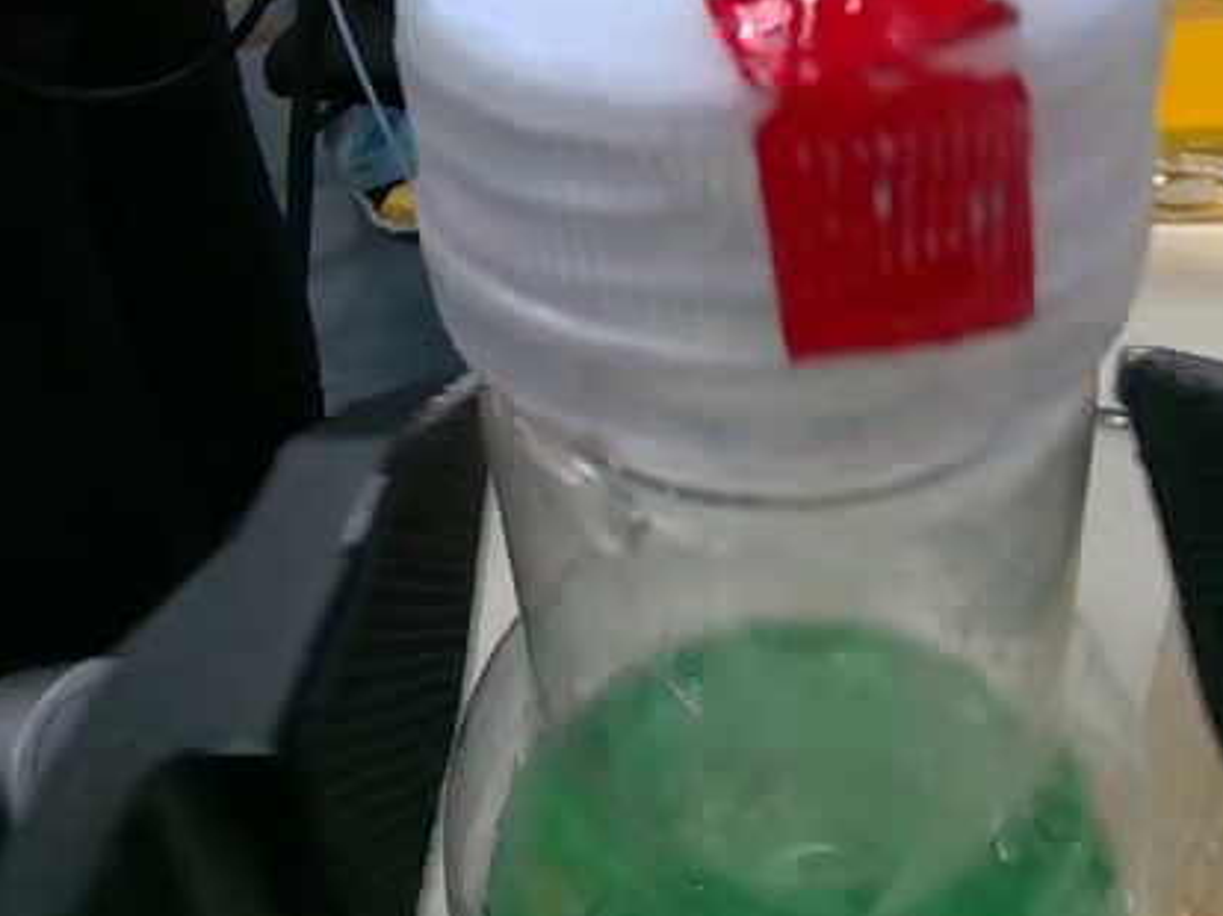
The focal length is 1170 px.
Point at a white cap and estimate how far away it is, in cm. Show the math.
Position in the image: (595, 231)
Endpoints: (424, 191), (1153, 123)
Apparent size = sqrt((1153 - 424)^2 + (191 - 123)^2) = 732 px
Actual size: about 4.2 cm
Depth = focal length * actual size / apparent size = 1170 * 4.2 / 732 = 6.7 cm
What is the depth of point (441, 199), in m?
0.068
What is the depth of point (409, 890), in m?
0.071
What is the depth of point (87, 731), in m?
0.063
